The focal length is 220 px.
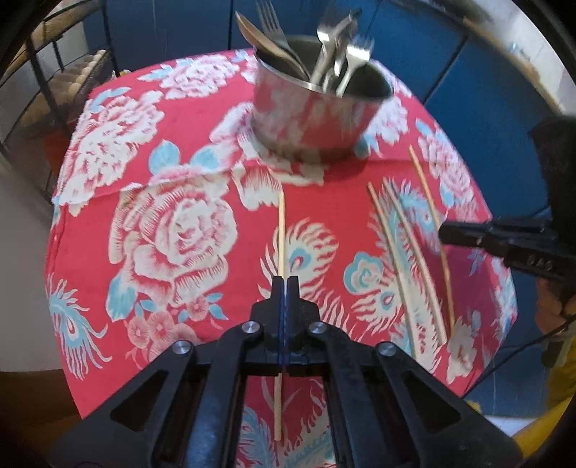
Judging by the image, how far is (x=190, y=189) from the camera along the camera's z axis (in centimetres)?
16.7

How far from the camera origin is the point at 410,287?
166 millimetres

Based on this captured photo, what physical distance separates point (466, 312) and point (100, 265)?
35.0 cm

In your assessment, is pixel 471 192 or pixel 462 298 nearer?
pixel 462 298

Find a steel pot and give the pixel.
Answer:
(317,115)

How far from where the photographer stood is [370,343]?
0.471 feet

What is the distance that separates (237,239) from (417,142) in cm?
27.1

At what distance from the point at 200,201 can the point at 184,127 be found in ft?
0.308

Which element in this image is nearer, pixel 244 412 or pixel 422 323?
pixel 244 412

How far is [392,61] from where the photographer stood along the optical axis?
0.542 m

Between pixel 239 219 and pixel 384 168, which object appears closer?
pixel 239 219

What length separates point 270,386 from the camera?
12.2 centimetres

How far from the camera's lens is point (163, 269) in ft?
0.458

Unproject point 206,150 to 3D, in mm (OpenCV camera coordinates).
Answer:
(-71, -72, 184)

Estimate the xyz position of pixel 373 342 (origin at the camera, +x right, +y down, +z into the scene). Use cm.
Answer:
(6.9, 8.6, 14.4)

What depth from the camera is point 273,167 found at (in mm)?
186

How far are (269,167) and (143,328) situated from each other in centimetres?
16.3

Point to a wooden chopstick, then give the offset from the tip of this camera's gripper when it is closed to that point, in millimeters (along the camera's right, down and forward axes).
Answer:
(282,230), offset (-1, -34, 35)

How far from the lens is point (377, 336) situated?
0.479 ft
